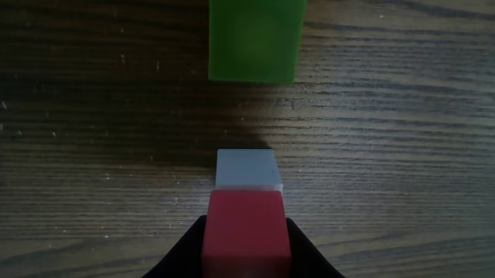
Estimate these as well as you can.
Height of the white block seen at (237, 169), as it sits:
2.7 centimeters
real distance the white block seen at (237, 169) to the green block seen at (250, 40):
5.2 centimeters
